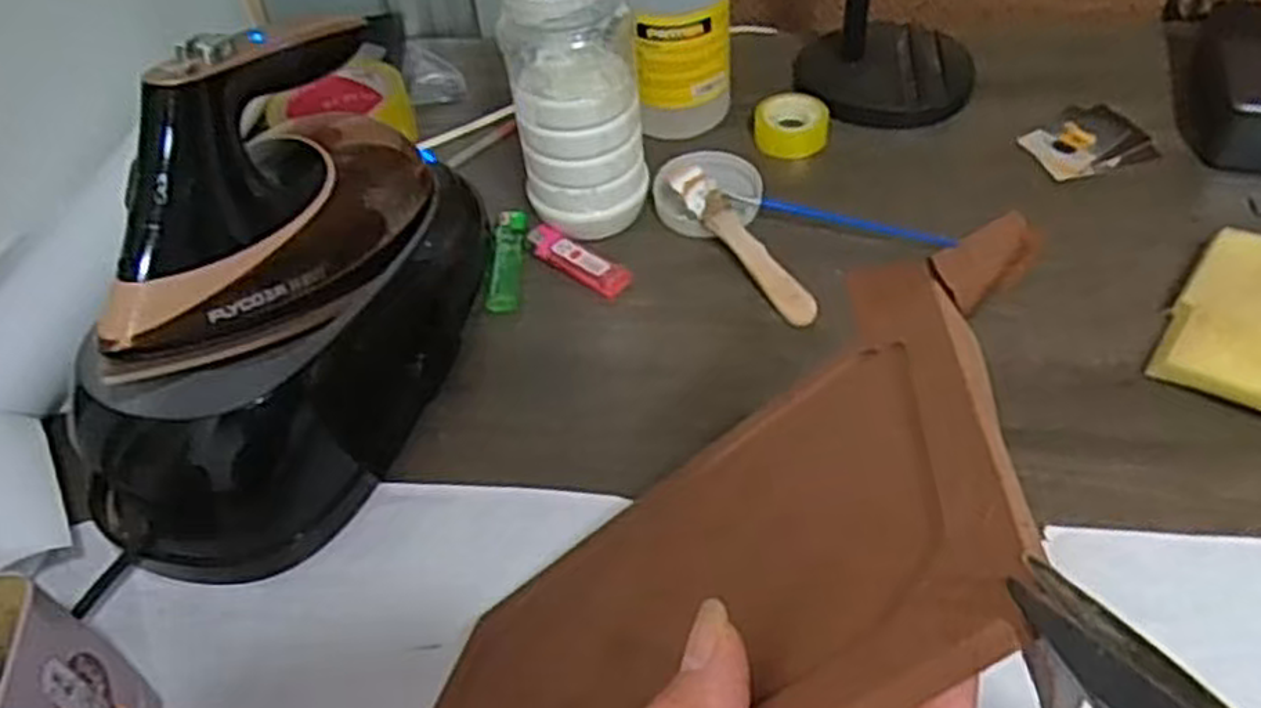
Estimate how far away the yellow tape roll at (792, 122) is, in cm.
70.2
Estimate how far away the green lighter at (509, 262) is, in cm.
63.5
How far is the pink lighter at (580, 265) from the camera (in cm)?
63.2
